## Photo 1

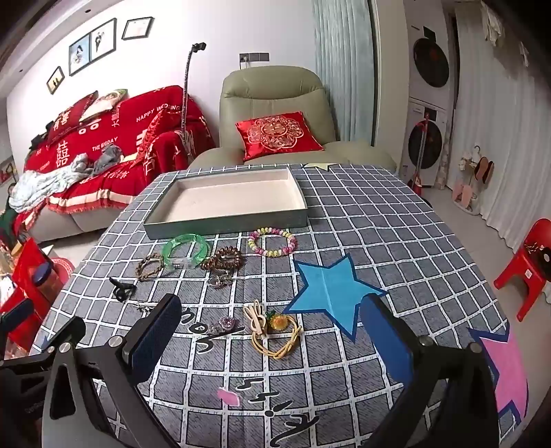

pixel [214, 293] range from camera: 10.0 inches.
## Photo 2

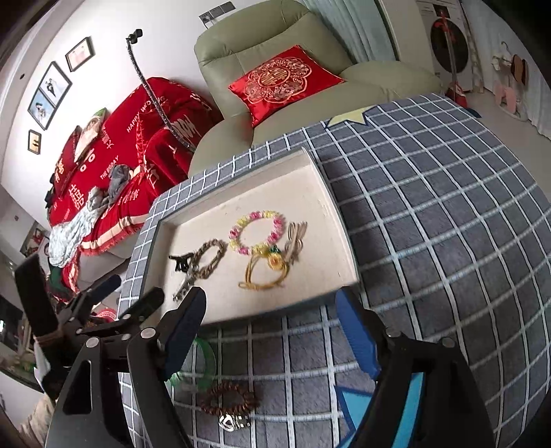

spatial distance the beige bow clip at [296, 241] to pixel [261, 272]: 2.0 inches.
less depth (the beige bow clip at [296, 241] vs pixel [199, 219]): The beige bow clip at [296, 241].
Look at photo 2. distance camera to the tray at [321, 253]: 8.4 inches.
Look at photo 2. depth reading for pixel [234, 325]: 7.9 inches.
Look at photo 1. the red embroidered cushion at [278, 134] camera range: 40.4 inches.
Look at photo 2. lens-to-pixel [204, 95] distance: 50.8 inches.
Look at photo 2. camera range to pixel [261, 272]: 9.1 inches.
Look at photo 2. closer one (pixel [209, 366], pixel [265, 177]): Pixel [209, 366].
